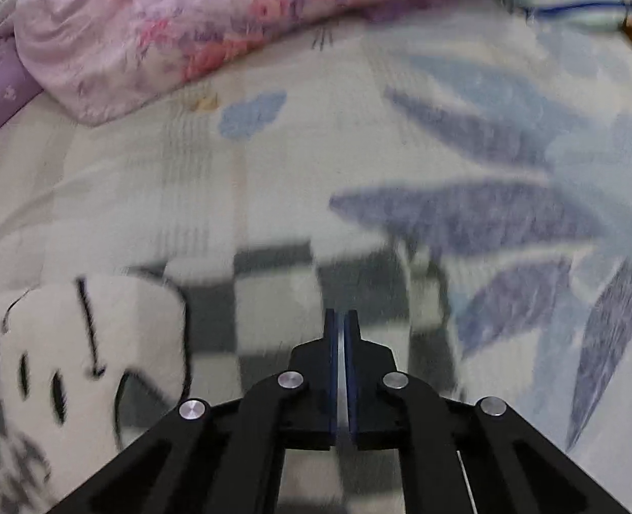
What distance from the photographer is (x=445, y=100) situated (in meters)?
0.263

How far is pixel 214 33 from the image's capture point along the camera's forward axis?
255 mm

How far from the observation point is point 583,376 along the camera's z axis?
0.563 ft

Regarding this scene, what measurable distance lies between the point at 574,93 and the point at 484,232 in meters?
0.278

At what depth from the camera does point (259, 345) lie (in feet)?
0.647

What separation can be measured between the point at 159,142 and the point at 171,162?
0.118ft

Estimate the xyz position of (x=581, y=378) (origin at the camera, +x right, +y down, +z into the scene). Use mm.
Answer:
(213, 103, 171)

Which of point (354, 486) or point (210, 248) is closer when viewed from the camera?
point (354, 486)

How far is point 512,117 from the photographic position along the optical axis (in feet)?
0.827

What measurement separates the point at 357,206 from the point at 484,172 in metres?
0.118

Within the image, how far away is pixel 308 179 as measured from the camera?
24.1cm

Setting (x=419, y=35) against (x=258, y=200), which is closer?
(x=258, y=200)

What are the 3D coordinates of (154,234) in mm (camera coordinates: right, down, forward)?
(-134, -17, 236)

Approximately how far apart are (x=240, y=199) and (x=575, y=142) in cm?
34.9

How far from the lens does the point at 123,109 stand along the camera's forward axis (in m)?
0.295

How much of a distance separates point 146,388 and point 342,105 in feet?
0.952

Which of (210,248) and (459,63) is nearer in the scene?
(210,248)

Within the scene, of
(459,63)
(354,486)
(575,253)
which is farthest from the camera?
(459,63)

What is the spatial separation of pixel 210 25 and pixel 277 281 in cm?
27.2

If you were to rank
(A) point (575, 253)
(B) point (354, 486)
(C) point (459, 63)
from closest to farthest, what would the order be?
(B) point (354, 486)
(A) point (575, 253)
(C) point (459, 63)

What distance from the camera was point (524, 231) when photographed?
214 mm

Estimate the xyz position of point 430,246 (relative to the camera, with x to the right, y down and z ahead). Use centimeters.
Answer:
(8.2, -0.7, 21.5)

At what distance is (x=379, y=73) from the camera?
0.280 m
